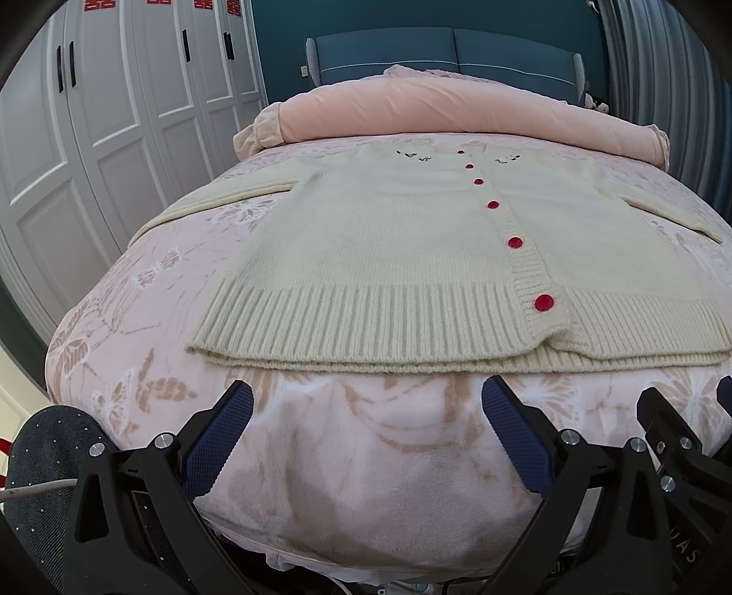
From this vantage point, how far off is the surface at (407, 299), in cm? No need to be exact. ~18 centimeters.
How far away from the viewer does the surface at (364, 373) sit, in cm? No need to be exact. ~15 centimeters.
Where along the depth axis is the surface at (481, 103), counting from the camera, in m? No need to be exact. ~0.63 meters.
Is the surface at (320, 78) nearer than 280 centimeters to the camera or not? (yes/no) Yes.
